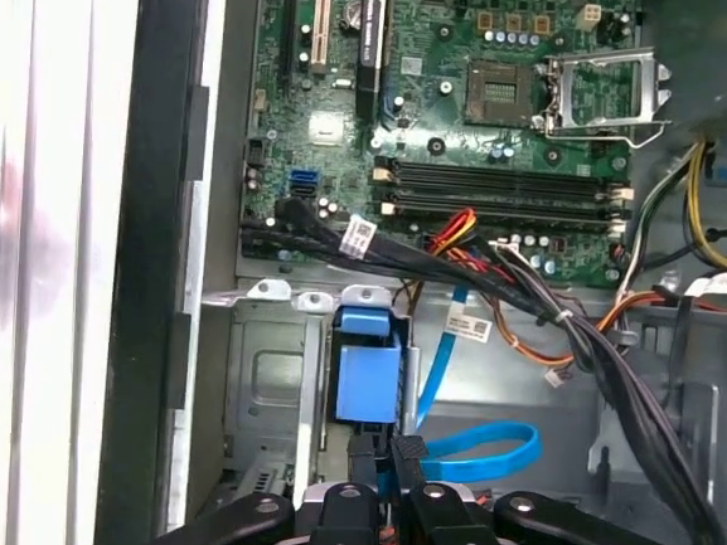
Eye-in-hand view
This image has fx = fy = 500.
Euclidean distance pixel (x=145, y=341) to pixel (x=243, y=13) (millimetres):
205
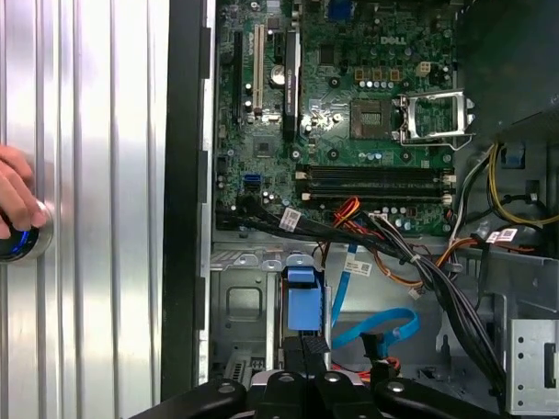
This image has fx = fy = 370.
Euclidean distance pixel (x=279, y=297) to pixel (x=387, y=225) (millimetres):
143
